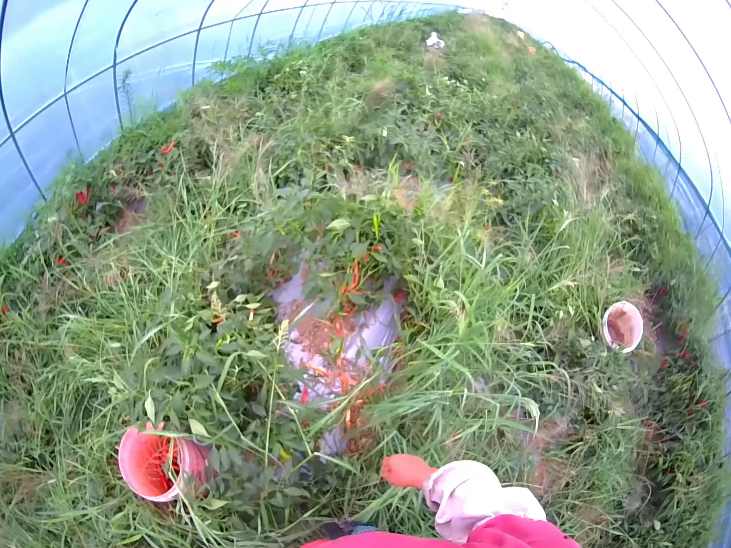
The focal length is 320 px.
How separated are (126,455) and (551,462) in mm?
1844

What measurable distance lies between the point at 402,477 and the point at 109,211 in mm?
2294

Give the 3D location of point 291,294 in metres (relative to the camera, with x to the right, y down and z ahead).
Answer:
(-0.377, 0.106, 1.593)

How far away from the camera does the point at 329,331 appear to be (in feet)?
4.834

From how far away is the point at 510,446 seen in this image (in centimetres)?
123.1

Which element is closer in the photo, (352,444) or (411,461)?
(411,461)

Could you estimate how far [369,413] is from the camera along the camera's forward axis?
3.761 ft

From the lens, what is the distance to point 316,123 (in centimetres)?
210.0

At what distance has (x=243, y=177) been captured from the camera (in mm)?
1686

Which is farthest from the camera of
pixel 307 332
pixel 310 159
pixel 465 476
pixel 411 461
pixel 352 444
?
pixel 310 159

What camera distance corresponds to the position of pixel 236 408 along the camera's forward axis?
90.7 cm

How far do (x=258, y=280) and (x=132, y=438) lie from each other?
97.5cm

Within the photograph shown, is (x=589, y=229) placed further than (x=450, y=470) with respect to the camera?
Yes

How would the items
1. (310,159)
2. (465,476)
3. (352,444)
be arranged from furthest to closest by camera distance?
(310,159) → (352,444) → (465,476)

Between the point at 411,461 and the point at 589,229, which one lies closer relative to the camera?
the point at 411,461

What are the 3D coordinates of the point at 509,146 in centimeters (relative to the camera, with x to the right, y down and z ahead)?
(120.0, -105.0, 226.1)

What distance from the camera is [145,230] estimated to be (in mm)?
1539

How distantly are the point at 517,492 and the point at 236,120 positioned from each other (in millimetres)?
2296

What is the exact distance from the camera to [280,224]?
129.2cm

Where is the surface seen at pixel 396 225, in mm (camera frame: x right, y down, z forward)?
(146, -225, 1457)

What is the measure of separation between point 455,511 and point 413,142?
2.070m

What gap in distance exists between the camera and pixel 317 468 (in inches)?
43.64

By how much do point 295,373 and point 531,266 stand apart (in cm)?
125.8
